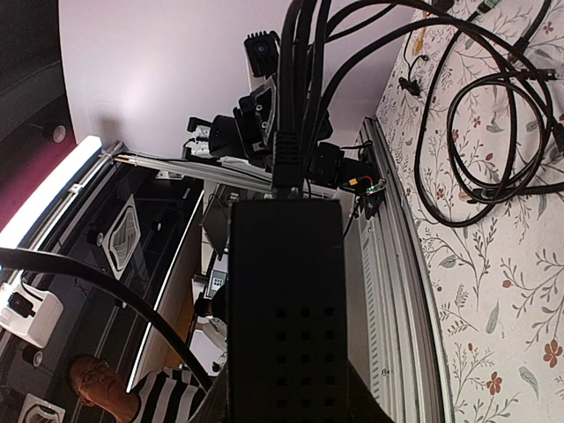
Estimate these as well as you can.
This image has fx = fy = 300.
What's the depth to point 85,308?
A) 3.643 metres
B) 7.754 metres
Answer:
A) 3.643 metres
What's the depth to point 403,143?
A) 0.779 metres
B) 0.498 metres
Answer:
B) 0.498 metres
What's the depth to point 149,261?
A) 4.766 metres
B) 1.237 metres
C) 9.357 metres
D) 2.428 metres
Answer:
A) 4.766 metres
What's the depth to point 104,96?
A) 0.193 metres
B) 0.388 metres
C) 0.777 metres
D) 0.097 metres
Answer:
C) 0.777 metres
What's the depth to point 344,87?
A) 0.707 metres
B) 0.342 metres
Answer:
A) 0.707 metres
